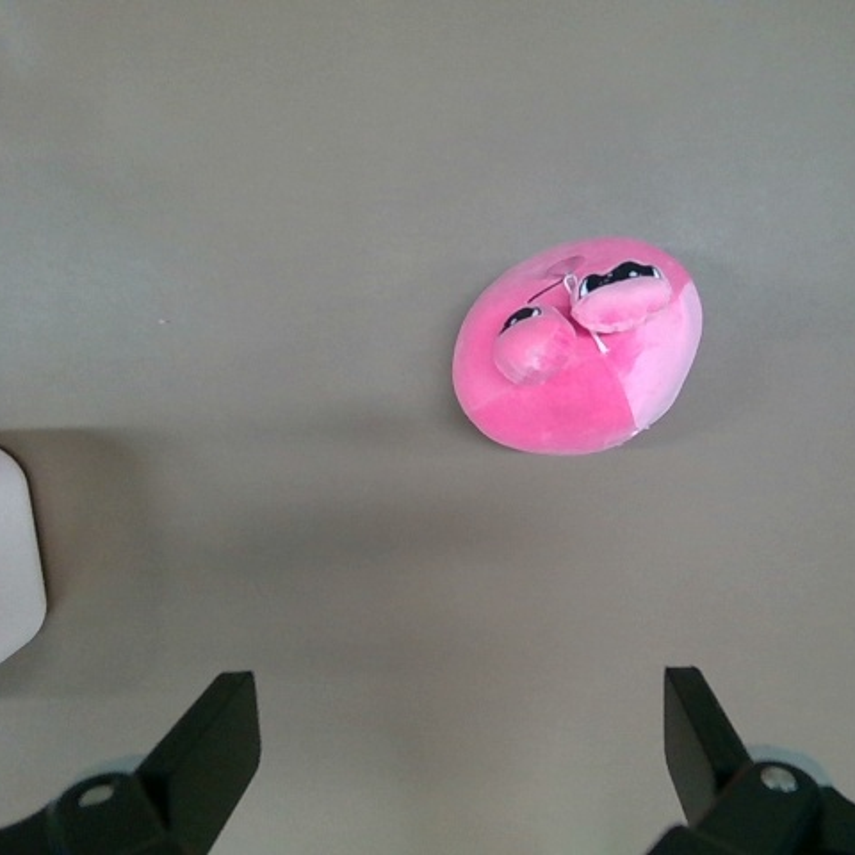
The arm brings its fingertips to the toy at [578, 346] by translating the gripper six centimetres right, eight centimetres up and twenty-seven centimetres forward.
